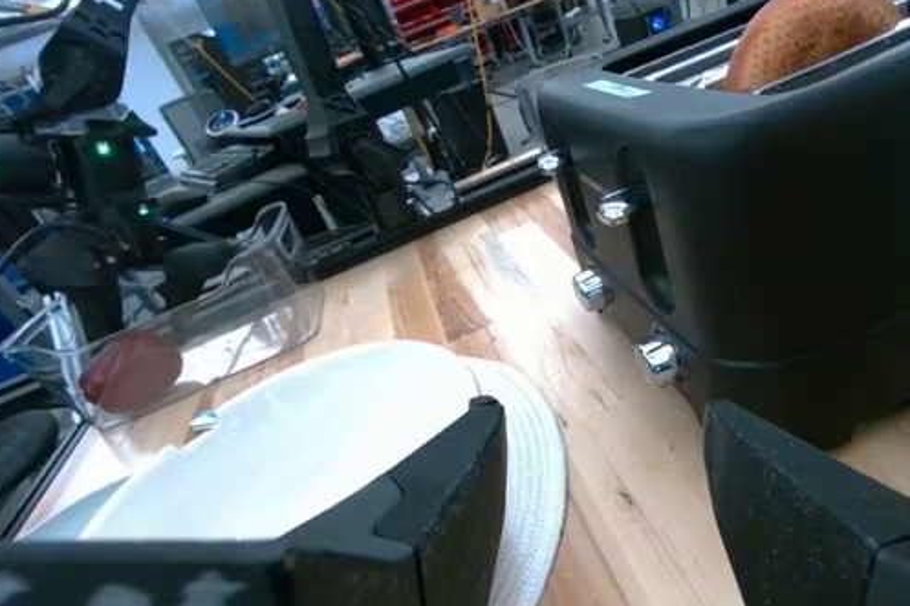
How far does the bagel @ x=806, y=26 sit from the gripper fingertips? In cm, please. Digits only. 26.2
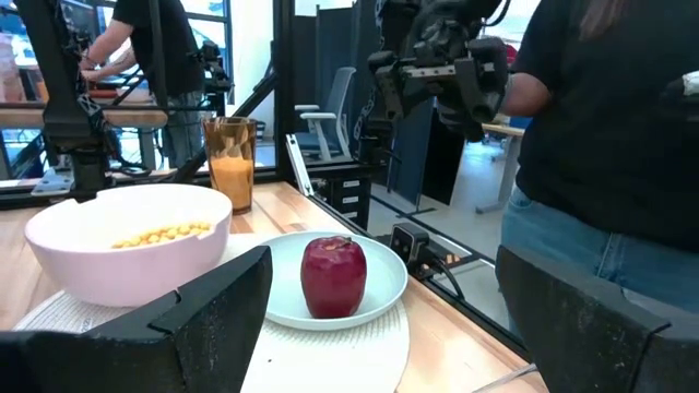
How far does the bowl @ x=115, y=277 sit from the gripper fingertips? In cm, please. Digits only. 30.1
